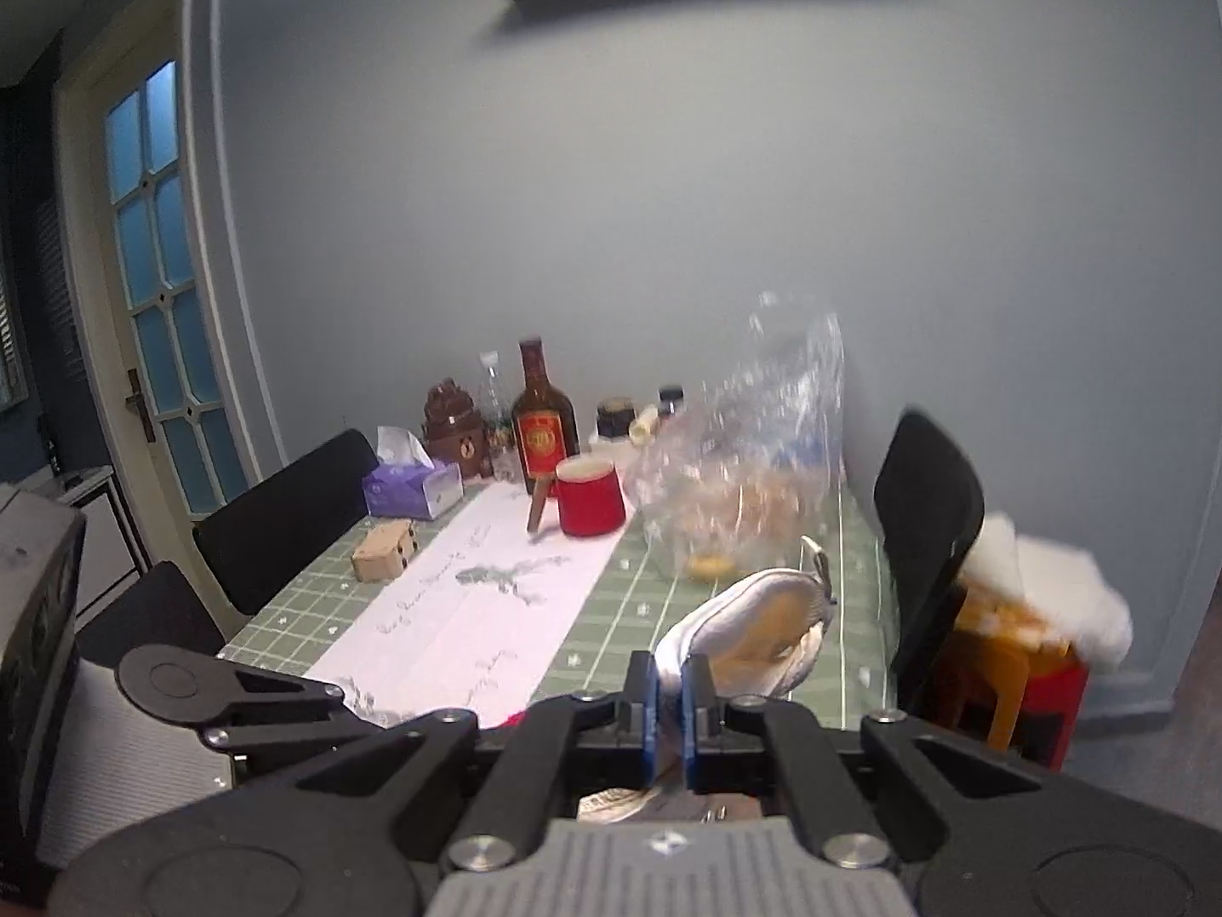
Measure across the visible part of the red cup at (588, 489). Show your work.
Actual size ≈ 11.5 cm
Opposite edges: (584, 455), (594, 536)
Apparent size = √((594 - 584)² + (536 - 455)²) = 82 px
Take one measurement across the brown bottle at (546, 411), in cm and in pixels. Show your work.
Actual size ≈ 9.4 cm
Opposite edges: (512, 418), (572, 407)
Apparent size = √((572 - 512)² + (418 - 407)²) = 61 px
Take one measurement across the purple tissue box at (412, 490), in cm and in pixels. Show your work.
Actual size ≈ 8.7 cm
Opposite edges: (411, 464), (415, 518)
Apparent size = √((415 - 411)² + (518 - 464)²) = 54 px
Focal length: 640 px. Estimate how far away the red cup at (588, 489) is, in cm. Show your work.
Depth = focal length × actual size / apparent size = 640 × 11.5 / 82 = 89.8 cm
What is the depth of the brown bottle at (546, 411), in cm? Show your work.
Depth = focal length × actual size / apparent size = 640 × 9.4 / 61 = 98.6 cm
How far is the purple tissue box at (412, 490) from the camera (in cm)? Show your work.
Depth = focal length × actual size / apparent size = 640 × 8.7 / 54 = 103.1 cm
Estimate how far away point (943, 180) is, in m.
0.828
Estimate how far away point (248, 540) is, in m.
0.832
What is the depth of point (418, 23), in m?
0.830
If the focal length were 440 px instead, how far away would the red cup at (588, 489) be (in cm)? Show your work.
Depth = focal length × actual size / apparent size = 440 × 11.5 / 82 = 61.7 cm
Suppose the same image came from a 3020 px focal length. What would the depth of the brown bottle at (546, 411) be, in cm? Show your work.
Depth = focal length × actual size / apparent size = 3020 × 9.4 / 61 = 465.4 cm
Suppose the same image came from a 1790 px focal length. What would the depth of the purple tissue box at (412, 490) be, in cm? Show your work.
Depth = focal length × actual size / apparent size = 1790 × 8.7 / 54 = 288.4 cm
